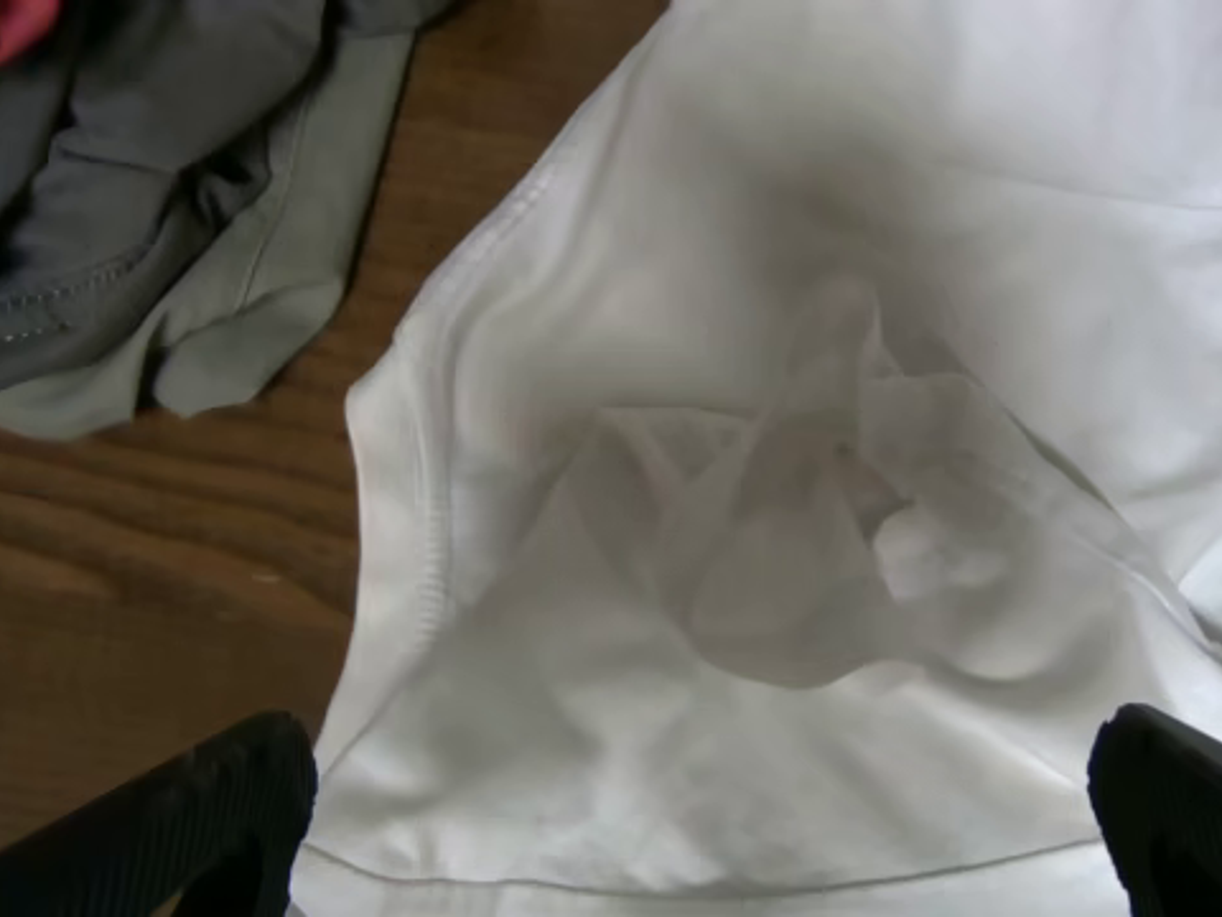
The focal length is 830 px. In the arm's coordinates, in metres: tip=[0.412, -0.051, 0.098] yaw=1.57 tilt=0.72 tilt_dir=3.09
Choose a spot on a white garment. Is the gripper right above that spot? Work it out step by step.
White garment: at (935, 406)
Spot straight below the gripper: (678, 717)
Gap right in the picture ≈ 0.066 m
Gap up in the picture ≈ 0.080 m
Picture right, in the arm's axes = (cos(yaw), sin(yaw)) = (cos(1.57), sin(1.57)) = (0.001, 1.000)
Picture up, in the arm's axes = (-sin(yaw), cos(yaw)) = (-1.000, 0.001)
Move = gap right × picture right + gap up × picture up = 0.066 × (0.001, 1.000) + 0.080 × (-1.000, 0.001) = (-0.080, 0.066) m
Target = tip + move = (0.412, -0.051) + (-0.080, 0.066) = (0.332, 0.015) m
Distance to move = √((-0.080)² + 0.066²) = 0.104 m
Lined up (within 0.02 m)? 0.104 ≥ 0.02, so no
